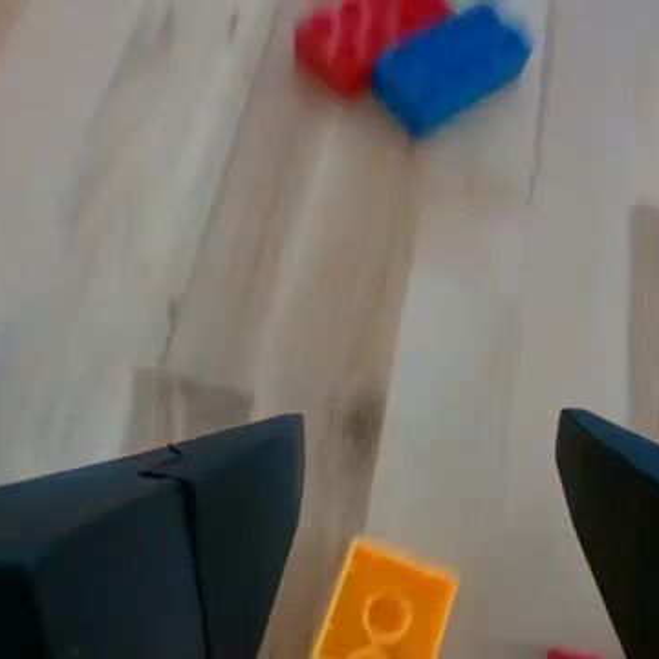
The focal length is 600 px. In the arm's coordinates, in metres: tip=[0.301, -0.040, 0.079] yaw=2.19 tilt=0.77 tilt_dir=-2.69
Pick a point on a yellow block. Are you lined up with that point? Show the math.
Yellow block: at (381, 601)
Spot straight below the gripper: (366, 501)
Error right in the image ~ 0.001 m
Error up in the image ~ -0.029 m
Image right, in the arm's axes = (cos(yaw), sin(yaw)) = (cos(2.19), sin(2.19)) = (-0.580, 0.814)
Image up, in the arm's axes = (-sin(yaw), cos(yaw)) = (-0.814, -0.580)
Move = error right * image right + error up * image up = 0.001 * (-0.580, 0.814) + (-0.029) * (-0.814, -0.580) = (0.023, 0.018) m
Target = tip + move = (0.301, -0.040) + (0.023, 0.018) = (0.324, -0.022) m
Distance to move = sqrt(0.023**2 + 0.018**2) = 0.029 m
Lined up (within 0.02 m)? 0.029 >= 0.02, so no
